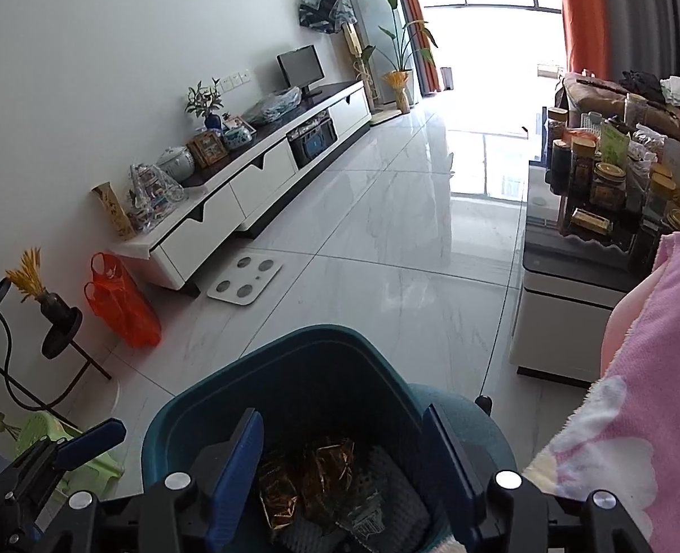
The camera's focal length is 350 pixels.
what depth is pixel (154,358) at 1235 mm
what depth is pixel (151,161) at 1439 mm
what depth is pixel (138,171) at 1293 mm
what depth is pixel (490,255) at 1231 mm
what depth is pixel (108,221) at 1293 mm
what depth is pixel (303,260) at 1452 mm
